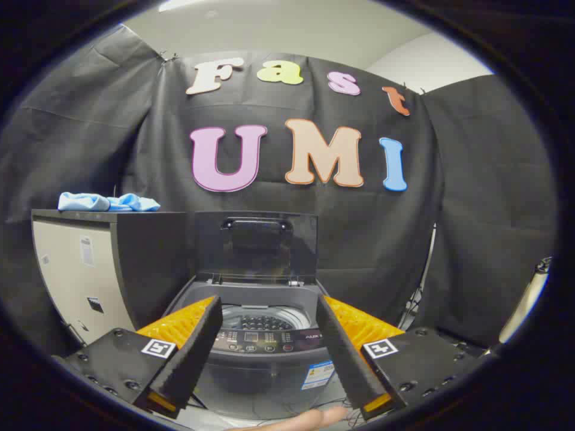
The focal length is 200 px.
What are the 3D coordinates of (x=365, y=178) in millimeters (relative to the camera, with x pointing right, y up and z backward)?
(329, 184, -775)

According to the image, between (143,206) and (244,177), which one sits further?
(244,177)

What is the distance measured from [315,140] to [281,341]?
0.73 meters

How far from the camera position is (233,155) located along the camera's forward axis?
2.269ft

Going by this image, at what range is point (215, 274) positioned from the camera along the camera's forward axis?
51.6cm

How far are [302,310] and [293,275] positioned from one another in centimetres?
12.1

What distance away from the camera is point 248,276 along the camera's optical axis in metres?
0.53

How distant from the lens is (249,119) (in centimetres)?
68.0

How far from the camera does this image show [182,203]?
0.69 metres

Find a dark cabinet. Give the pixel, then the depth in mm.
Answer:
(127,264), 220 mm

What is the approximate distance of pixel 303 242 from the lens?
1.800 ft

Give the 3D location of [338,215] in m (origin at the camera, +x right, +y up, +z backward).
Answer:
(0.206, 0.000, -0.772)

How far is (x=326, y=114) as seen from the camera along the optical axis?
0.73 metres

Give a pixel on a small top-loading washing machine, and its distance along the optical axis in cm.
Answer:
[263,353], 24.7 cm

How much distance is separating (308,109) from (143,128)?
718 millimetres

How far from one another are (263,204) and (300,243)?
0.850 ft

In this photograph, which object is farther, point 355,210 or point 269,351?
point 355,210

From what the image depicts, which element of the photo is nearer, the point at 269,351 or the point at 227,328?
the point at 269,351

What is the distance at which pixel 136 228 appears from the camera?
0.25 meters
